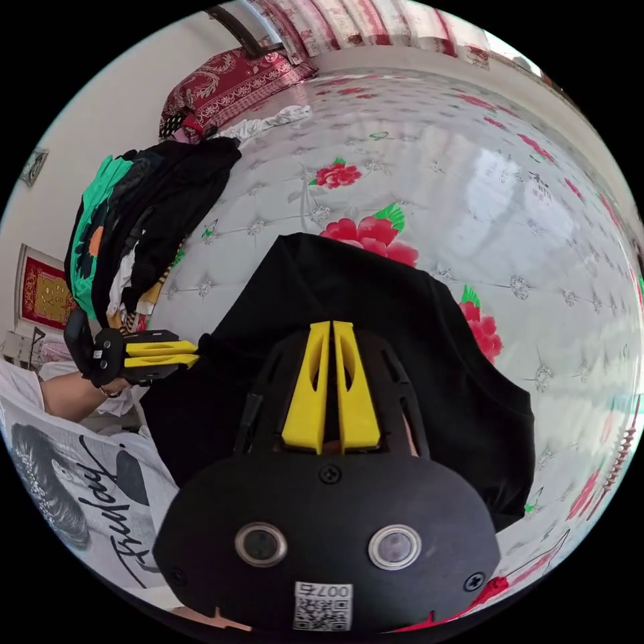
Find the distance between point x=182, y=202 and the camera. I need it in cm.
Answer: roughly 34.0 cm
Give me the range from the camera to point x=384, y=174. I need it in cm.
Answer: roughly 26.0 cm
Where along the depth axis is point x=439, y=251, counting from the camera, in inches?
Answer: roughly 8.4 in
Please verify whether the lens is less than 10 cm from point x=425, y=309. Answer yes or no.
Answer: no
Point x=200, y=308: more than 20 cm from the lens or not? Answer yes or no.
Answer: yes
